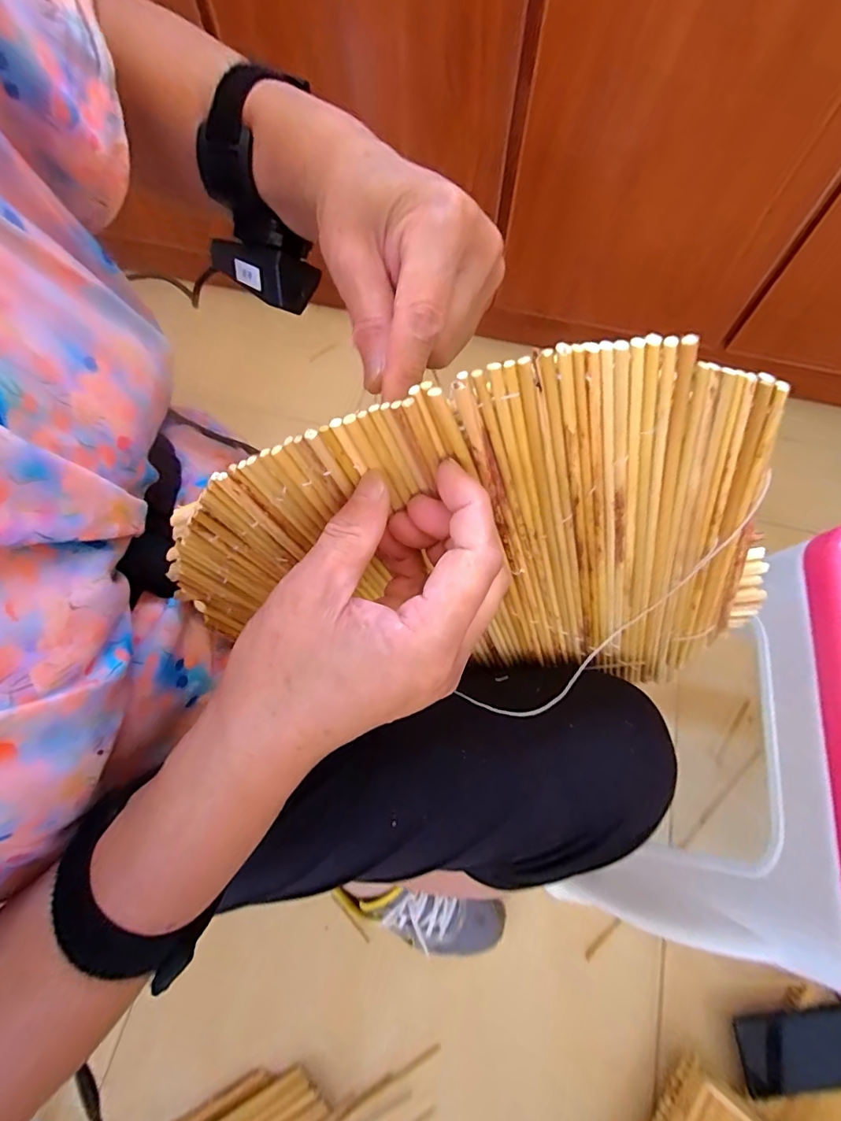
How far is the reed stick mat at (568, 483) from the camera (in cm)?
25.5
